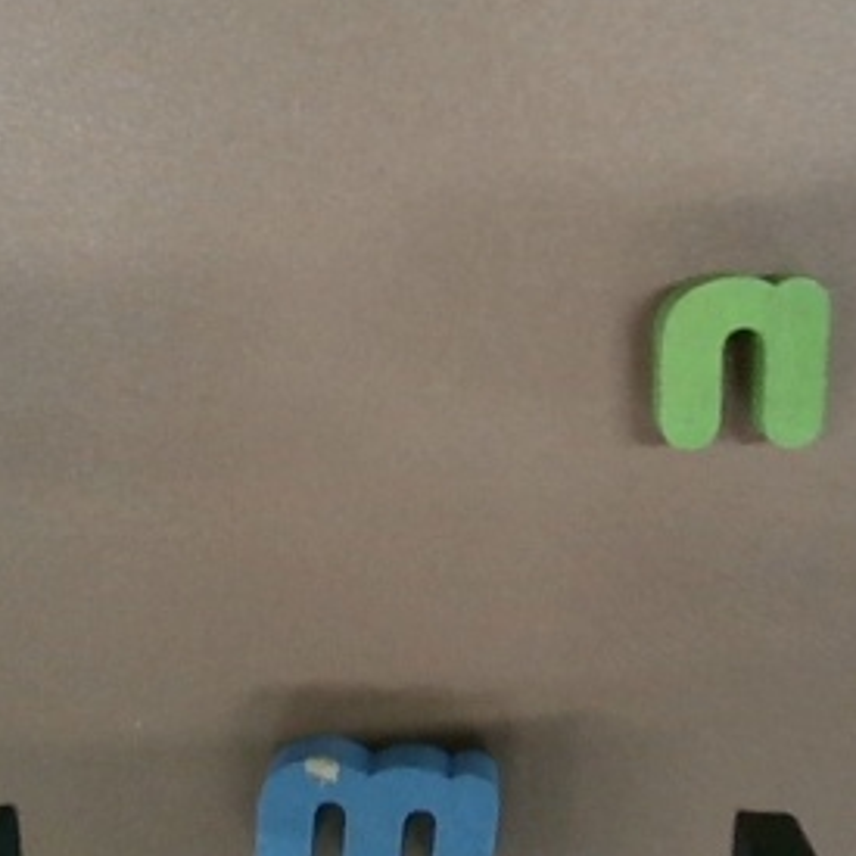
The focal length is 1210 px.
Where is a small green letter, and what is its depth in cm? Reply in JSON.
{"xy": [701, 315], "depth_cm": 16.6}
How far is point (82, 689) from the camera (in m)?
0.19
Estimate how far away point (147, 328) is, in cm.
17.5
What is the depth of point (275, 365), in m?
0.18
